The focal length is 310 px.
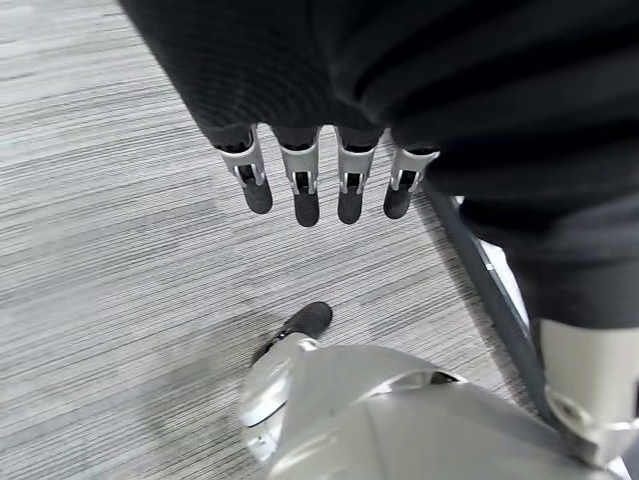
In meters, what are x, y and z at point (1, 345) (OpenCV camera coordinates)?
(-0.514, 0.138, 0.489)

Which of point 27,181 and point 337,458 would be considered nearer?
point 337,458

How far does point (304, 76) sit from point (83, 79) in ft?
2.543

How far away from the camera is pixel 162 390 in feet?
1.677

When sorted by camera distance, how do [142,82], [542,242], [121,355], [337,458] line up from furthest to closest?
[142,82]
[121,355]
[337,458]
[542,242]

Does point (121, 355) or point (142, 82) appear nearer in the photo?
point (121, 355)

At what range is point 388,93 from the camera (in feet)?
0.200

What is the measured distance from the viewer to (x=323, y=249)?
23.61 inches

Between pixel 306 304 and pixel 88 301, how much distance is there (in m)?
0.361

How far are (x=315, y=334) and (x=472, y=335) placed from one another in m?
0.311

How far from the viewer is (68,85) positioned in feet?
1.964

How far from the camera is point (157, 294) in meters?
0.539

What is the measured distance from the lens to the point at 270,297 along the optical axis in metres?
0.566

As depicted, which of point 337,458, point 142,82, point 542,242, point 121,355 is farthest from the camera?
point 142,82

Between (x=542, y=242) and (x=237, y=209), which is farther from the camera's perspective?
(x=237, y=209)

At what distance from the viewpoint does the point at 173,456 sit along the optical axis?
494 mm

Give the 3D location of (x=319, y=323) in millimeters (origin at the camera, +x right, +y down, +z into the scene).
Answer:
(-12, 108, 513)

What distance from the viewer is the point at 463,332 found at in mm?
595

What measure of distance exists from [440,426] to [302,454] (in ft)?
0.179

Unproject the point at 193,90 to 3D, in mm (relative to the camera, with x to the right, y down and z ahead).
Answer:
(-31, -39, 72)

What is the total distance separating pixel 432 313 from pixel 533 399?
0.238 meters

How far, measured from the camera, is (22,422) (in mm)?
473

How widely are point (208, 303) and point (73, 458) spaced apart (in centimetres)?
29.7
